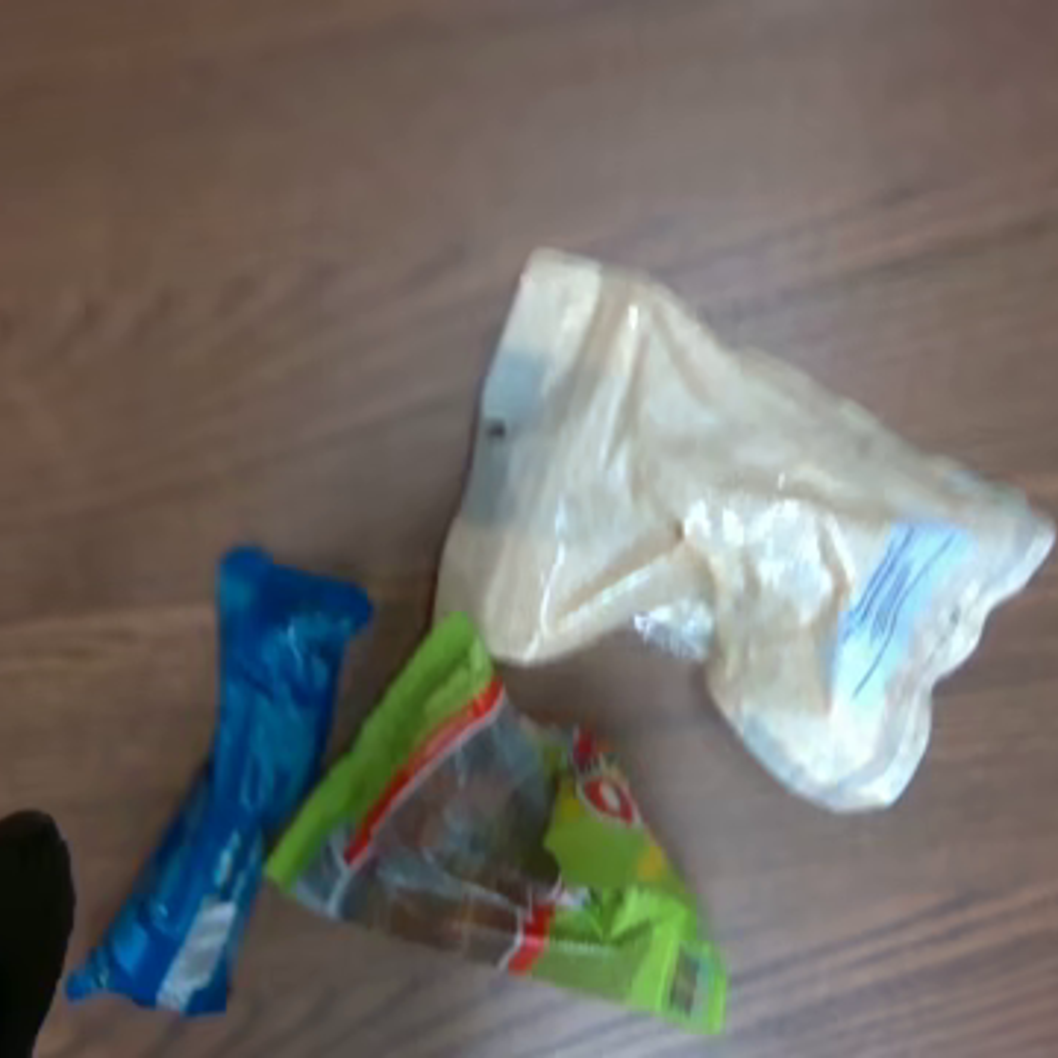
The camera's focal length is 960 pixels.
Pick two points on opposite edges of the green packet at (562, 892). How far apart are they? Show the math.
Real size: about 16.9 cm
Endpoints: (357, 741), (721, 1009)
Apparent size = sqrt((721 - 357)^2 + (1009 - 741)^2) = 452 px
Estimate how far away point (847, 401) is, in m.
0.38
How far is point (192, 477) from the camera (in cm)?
37.3
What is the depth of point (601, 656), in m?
0.38
